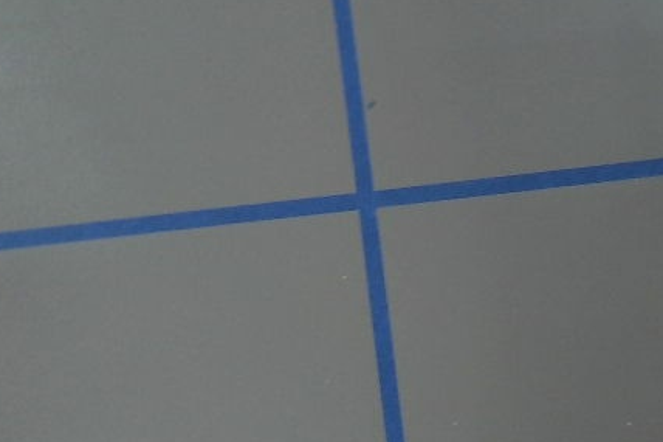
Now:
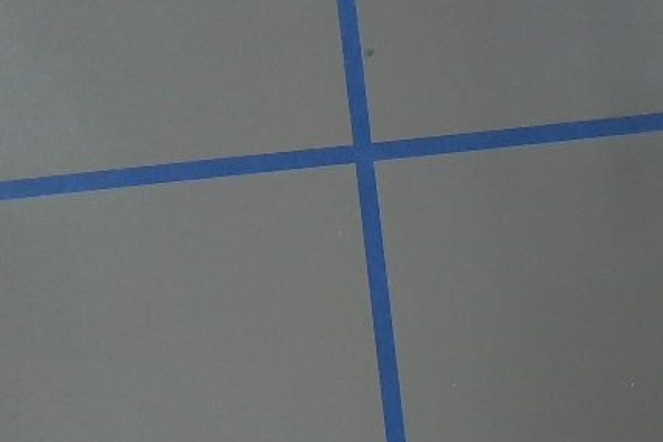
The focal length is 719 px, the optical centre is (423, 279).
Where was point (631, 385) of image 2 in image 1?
[627, 424]
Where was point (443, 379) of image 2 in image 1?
[444, 418]
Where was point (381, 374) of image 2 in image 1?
[384, 414]
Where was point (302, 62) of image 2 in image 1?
[308, 114]
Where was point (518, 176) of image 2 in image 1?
[515, 221]
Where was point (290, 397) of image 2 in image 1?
[296, 436]
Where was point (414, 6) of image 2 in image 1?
[415, 59]
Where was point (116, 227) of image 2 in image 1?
[132, 273]
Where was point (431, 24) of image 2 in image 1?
[431, 76]
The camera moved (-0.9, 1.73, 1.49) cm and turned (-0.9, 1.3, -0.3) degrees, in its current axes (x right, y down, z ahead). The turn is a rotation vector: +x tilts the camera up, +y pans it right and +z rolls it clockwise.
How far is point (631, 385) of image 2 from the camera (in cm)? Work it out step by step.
Match in image 1: (627, 424)
Lens distortion: small
Corrected for the turn = (627, 424) rotated by (0.9, -1.3, 0.3) degrees = (608, 412)
Shift in y = 412 - 385 = 27 px
Pixels from centre = 412 - 279 = 133 px
Depth = (focal length * move down - pixels from centre * move ahead) / shift = (719 * 1.73 - 133 * 1.49) / 27 = (1243.87 - 198.17) / 27 = 1045.7 / 27 = 38.7 cm
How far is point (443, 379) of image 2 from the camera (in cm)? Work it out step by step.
Match in image 1: (444, 418)
Lens distortion: small
Corrected for the turn = (444, 418) rotated by (0.9, -1.3, 0.3) degrees = (427, 406)
Shift in y = 406 - 379 = 27 px
Pixels from centre = 406 - 279 = 127 px
Depth = (focal length * move down - pixels from centre * move ahead) / shift = (719 * 1.73 - 127 * 1.49) / 27 = (1243.87 - 189.23) / 27 = 1054.64 / 27 = 39.1 cm
